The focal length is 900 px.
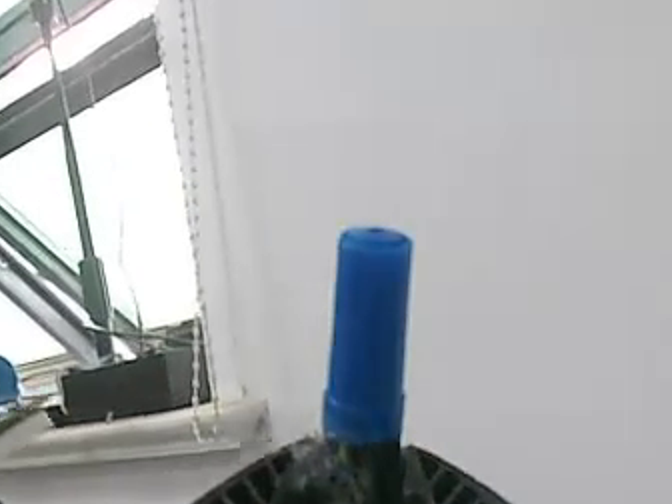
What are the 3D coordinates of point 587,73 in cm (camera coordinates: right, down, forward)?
(13.0, -9.3, 46.3)

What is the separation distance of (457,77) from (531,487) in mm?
240

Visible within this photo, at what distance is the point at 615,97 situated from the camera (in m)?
0.45

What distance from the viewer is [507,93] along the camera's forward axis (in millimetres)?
497

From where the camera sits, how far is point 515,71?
1.618ft

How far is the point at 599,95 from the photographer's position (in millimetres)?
460

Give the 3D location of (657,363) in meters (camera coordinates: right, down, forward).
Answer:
(0.166, 0.057, 0.452)

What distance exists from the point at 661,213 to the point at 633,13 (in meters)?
0.10

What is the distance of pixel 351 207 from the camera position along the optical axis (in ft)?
1.89

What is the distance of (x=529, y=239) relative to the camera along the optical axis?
0.50 metres

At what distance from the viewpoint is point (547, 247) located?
48.9 cm

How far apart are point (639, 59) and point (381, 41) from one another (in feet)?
0.56

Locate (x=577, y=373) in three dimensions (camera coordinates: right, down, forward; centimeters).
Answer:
(13.2, 6.6, 48.2)

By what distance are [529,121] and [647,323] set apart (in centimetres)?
12.7

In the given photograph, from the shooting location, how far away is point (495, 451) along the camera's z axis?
0.52m

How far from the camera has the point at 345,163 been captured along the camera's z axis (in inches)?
22.90

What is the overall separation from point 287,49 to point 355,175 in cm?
10.2
